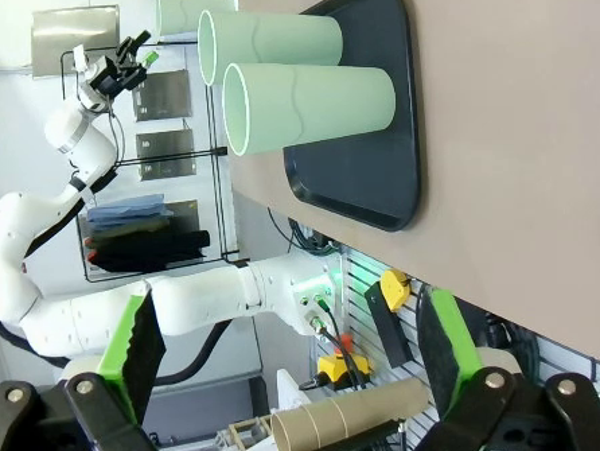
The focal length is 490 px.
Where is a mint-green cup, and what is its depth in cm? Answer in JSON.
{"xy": [279, 107], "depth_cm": 42.5}
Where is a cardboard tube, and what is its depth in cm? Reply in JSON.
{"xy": [311, 427], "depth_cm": 64.8}
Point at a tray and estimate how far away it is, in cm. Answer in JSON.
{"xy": [362, 178], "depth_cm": 55.9}
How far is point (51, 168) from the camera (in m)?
3.823
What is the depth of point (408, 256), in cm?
49.1
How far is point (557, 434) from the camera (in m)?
0.085
